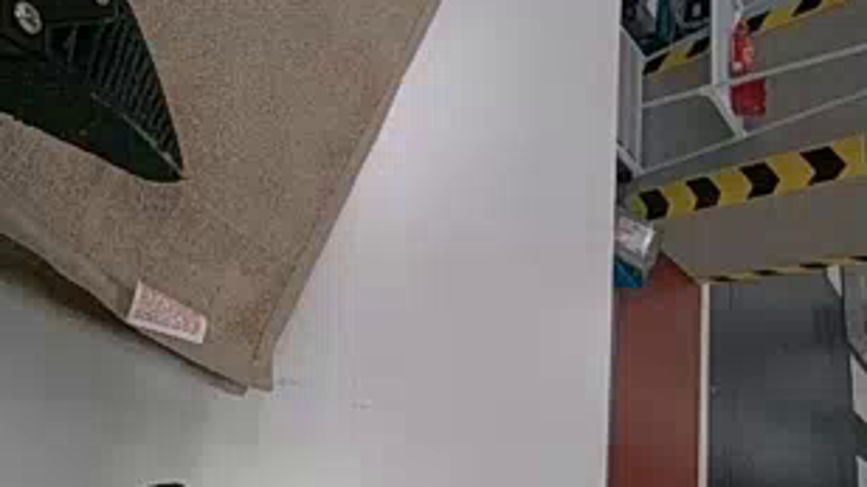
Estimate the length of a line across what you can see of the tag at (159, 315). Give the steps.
Actual size ~ 2.7 cm
Opposite edges: (131, 301), (202, 336)
Size in the image = sqrt((202 - 131)**2 + (336 - 301)**2) = 79 px
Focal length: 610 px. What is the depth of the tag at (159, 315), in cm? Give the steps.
Distance = focal length * actual size / size in the image = 610 * 2.7 / 79 = 20.8 cm
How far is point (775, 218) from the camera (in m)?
2.278
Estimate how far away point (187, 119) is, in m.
0.264
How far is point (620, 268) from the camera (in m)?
2.220
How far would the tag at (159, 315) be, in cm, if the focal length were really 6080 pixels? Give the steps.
Distance = focal length * actual size / size in the image = 6080 * 2.7 / 79 = 207.8 cm
